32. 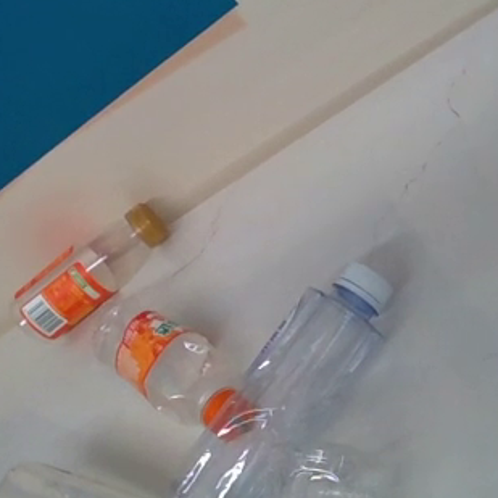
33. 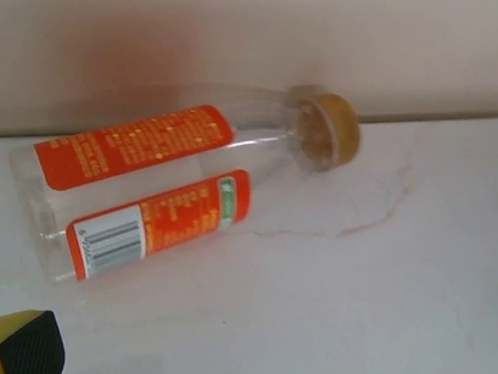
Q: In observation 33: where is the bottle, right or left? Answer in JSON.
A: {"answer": "left"}
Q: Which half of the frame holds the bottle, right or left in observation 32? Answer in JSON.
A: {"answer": "left"}
